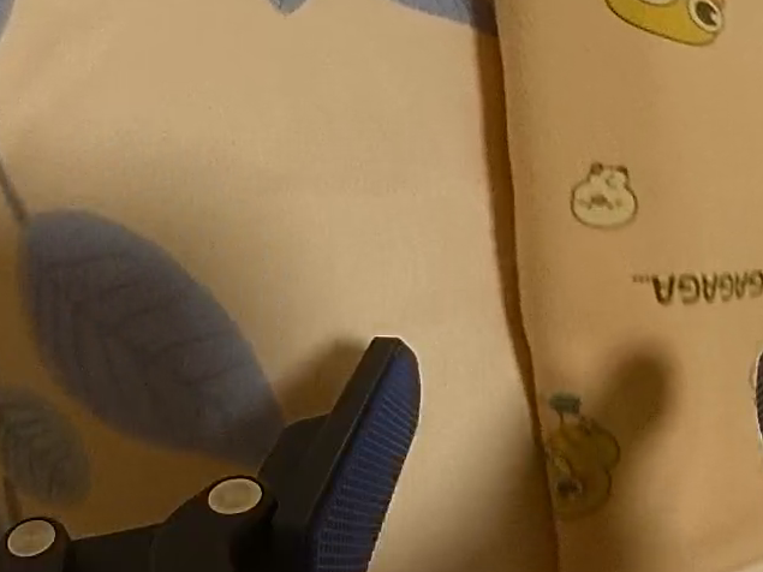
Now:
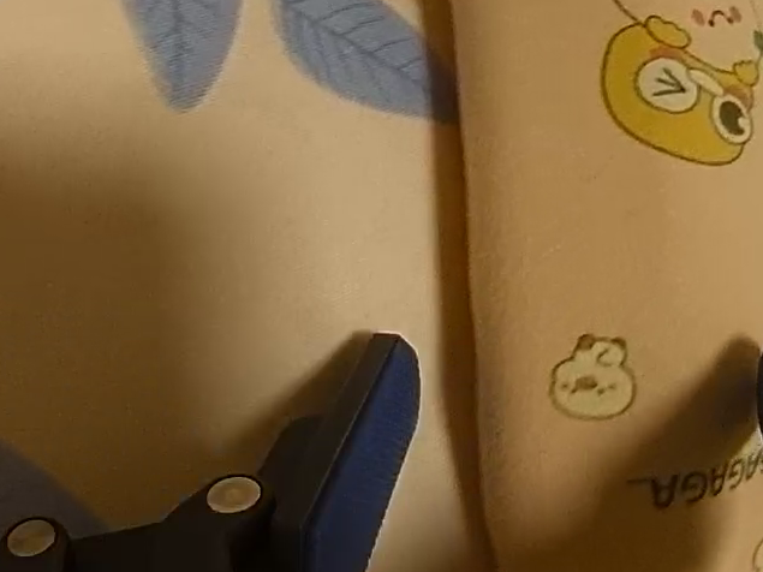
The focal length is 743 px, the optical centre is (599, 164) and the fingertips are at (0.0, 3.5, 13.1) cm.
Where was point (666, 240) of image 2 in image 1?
[657, 98]
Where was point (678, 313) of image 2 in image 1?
[670, 155]
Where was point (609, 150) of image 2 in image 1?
[608, 31]
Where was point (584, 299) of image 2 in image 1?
[594, 140]
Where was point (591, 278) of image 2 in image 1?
[599, 124]
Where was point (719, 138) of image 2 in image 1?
[695, 26]
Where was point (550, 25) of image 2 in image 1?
out of view
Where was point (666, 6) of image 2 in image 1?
out of view
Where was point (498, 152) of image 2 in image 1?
[523, 38]
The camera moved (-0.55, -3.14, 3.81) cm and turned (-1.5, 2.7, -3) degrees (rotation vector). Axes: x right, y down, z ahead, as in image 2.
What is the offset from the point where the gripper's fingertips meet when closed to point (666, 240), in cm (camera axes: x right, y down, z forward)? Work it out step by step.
Match in image 1: (657, 98)
Lens distortion: small
Corrected for the turn = (657, 98) rotated by (1.5, -2.7, 3) degrees = (626, 81)
Parallax in y = 81 - 240 = -159 px
Pixels from centre = 81 - 164 = -83 px
Depth = (focal length * move down - pixels from centre * move ahead) / parallax = (743 * (-3.14) - (-83) * 3.81) / (-159) = (-2333.02 - (-316.23)) / (-159) = -2016.79 / (-159) = 12.7 cm
Right of the camera = (x - centre x) * depth / focal length = (666 - 599) * 12.7 / 743 = 1.1 cm
Down from the camera = (y - centre y) * depth / focal length = (240 - 164) * 12.7 / 743 = 1.3 cm
Offset = (right, down, depth) - fingertips = (1.1, 1.3, 12.7) - (0.0, 3.5, 13.1) = (1.1, -2.2, -0.4) cm
If I closed now, would that point be between the fingertips? no
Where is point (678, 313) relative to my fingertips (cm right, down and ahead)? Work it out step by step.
Match in image 1: (670, 155)
Lens distortion: small
Corrected for the turn = (670, 155) rotated by (1.5, -2.7, 3) degrees = (636, 138)
Parallax in y = 138 - 313 = -175 px
Pixels from centre = 138 - 164 = -26 px
Depth = (focal length * move down - pixels from centre * move ahead) / parallax = (743 * (-3.14) - (-26) * 3.81) / (-175) = (-2333.02 - (-99.06)) / (-175) = -2233.96 / (-175) = 12.8 cm
Right of the camera = (x - centre x) * depth / focal length = (678 - 599) * 12.8 / 743 = 1.4 cm
Down from the camera = (y - centre y) * depth / focal length = (313 - 164) * 12.8 / 743 = 2.6 cm
Offset = (right, down, depth) - fingertips = (1.4, 2.6, 12.8) - (0.0, 3.5, 13.1) = (1.4, -0.9, -0.3) cm
If I closed now, would that point be between the fingertips? yes
